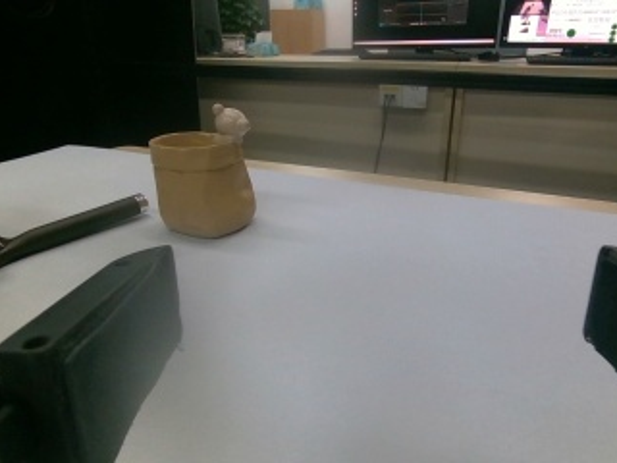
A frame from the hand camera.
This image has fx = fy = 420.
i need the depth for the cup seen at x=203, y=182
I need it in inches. 13.6in
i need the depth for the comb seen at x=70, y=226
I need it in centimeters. 36.7cm
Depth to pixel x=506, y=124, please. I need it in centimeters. 136.9cm
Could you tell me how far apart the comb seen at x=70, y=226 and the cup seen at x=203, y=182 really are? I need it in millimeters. 123mm
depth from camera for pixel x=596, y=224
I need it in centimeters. 35.9cm
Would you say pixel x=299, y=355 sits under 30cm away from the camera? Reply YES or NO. YES
